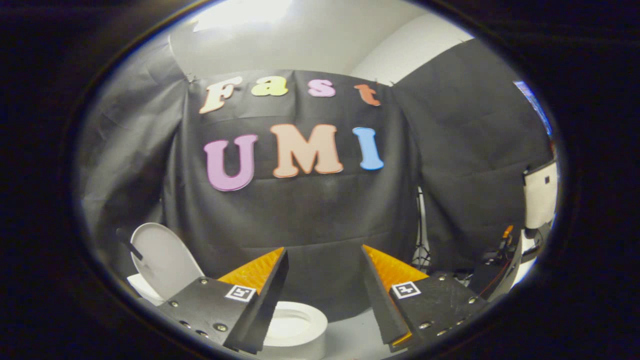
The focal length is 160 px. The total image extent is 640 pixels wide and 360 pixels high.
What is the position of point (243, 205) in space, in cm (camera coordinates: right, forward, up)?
(-40.6, 76.2, -11.2)

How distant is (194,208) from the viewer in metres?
0.688

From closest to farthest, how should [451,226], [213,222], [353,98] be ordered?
[213,222], [451,226], [353,98]

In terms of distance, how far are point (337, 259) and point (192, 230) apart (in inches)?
32.53

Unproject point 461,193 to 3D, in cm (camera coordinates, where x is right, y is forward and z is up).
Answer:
(86.9, 75.9, -5.1)

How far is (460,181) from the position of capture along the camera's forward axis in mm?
767

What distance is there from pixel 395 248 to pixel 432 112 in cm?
113.9

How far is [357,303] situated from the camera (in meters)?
0.771

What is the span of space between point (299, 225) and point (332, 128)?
670mm

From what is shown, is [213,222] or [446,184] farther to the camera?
[446,184]

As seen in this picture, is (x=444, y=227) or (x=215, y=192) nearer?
(x=215, y=192)

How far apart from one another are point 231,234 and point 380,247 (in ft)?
2.727

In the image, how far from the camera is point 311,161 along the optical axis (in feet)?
2.866

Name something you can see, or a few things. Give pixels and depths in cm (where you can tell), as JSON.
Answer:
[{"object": "pale floor", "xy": [352, 335]}, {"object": "white seat ring", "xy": [300, 325]}, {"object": "tripod leg", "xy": [421, 235], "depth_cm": 99.0}]

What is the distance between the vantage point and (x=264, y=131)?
2.742 feet

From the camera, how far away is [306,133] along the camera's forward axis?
2.944ft

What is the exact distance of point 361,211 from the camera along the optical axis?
2.901 ft

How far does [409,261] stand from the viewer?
0.936m
